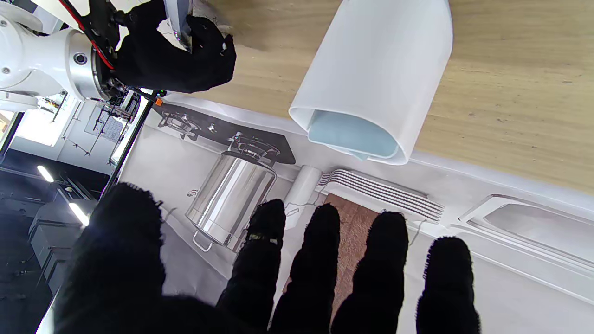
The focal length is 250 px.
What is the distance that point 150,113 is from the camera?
42.74 inches

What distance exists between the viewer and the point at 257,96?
598 millimetres

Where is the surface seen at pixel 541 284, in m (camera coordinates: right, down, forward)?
(0.392, 0.169, 0.389)

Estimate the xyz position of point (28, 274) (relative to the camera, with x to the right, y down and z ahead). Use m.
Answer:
(-3.478, 1.294, 3.274)

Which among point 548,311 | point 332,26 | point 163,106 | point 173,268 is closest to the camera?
point 332,26

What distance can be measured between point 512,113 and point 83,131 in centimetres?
578.4

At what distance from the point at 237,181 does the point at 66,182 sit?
5.213 meters

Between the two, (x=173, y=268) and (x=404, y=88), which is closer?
(x=404, y=88)

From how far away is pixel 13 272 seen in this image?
3.257 meters

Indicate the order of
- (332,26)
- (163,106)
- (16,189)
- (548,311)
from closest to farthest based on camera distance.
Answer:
(332,26) < (548,311) < (163,106) < (16,189)

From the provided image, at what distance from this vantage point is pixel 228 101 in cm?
75.6

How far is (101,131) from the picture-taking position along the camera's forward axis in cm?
456.8

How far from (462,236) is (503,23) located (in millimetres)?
375

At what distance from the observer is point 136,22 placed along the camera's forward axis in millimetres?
286

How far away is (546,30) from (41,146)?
6019mm

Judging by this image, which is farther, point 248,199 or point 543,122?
point 248,199

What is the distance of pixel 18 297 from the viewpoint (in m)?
3.123

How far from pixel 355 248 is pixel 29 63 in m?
0.566

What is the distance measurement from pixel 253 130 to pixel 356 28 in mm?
620

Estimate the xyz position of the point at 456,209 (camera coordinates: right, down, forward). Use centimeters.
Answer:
(30.3, 6.1, 46.1)

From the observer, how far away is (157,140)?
1.026 meters

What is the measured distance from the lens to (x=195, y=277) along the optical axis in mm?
717

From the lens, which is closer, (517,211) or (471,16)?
(471,16)
